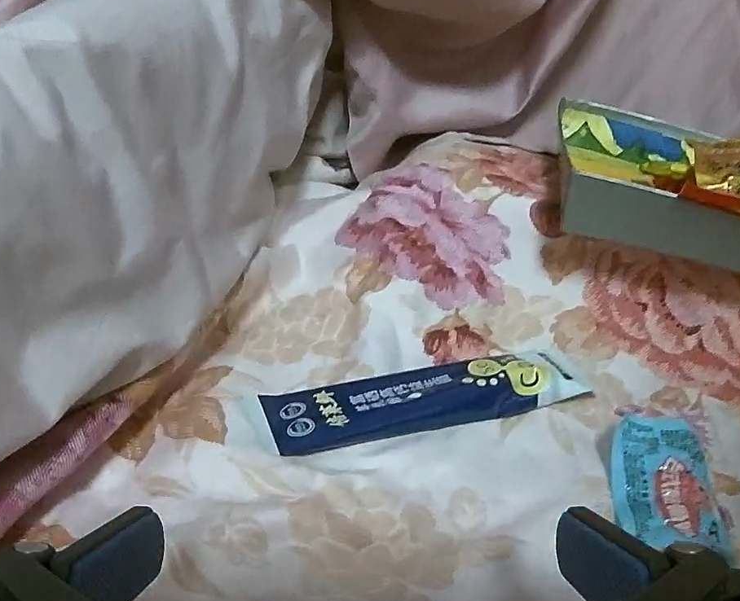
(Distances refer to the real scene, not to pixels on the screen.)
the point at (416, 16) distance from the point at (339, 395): 32.1 cm
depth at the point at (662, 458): 24.2 cm
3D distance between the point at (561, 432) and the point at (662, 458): 5.1 cm
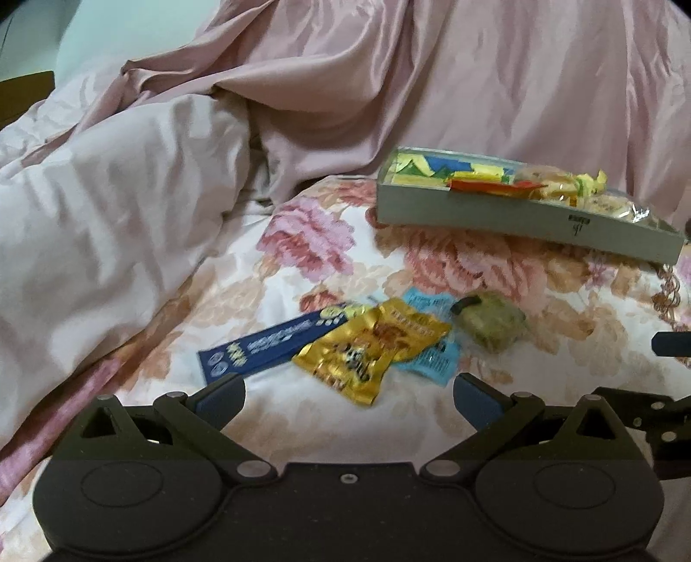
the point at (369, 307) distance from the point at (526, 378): 13.4 cm
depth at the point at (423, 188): 24.2 cm
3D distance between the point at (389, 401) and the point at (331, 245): 17.7 cm
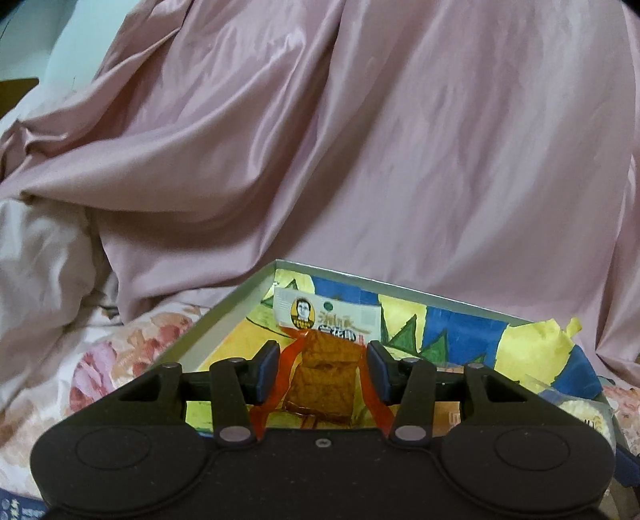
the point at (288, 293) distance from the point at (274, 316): 3.3 cm
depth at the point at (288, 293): 31.0 cm
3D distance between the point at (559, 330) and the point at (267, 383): 32.1 cm
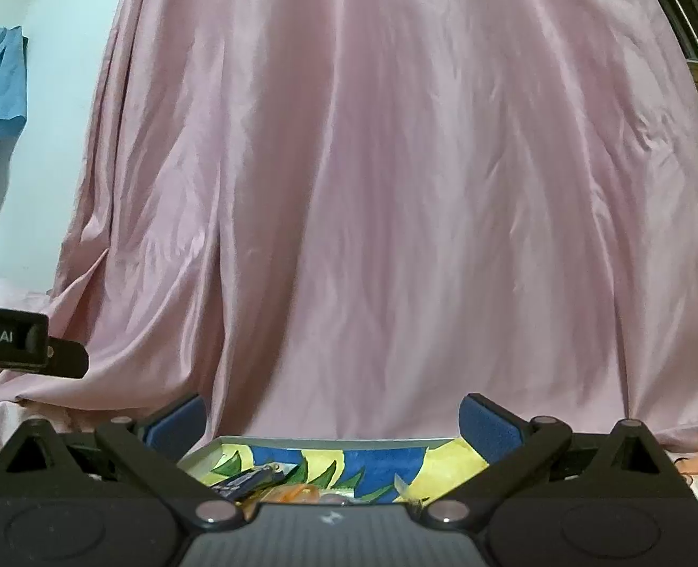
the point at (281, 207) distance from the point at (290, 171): 5.9 cm
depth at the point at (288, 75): 53.0 cm
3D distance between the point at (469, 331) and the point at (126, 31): 78.9 cm
